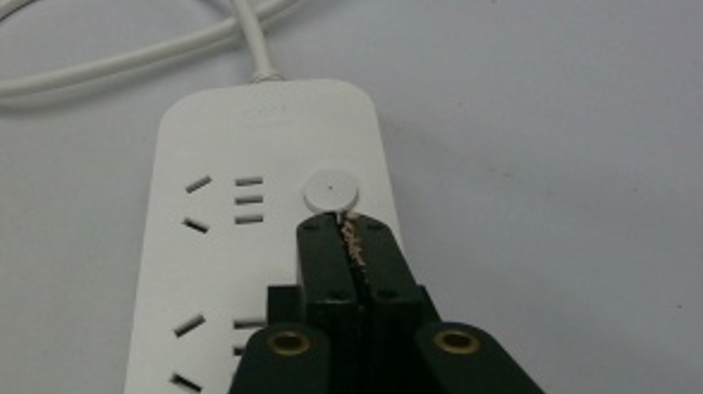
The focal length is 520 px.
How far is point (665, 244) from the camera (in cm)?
15.8
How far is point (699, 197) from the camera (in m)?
0.166
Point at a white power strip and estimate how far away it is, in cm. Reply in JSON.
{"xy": [269, 151], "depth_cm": 15.0}
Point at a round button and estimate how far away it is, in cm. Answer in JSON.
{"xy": [328, 192], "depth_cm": 13.8}
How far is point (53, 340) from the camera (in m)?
0.156
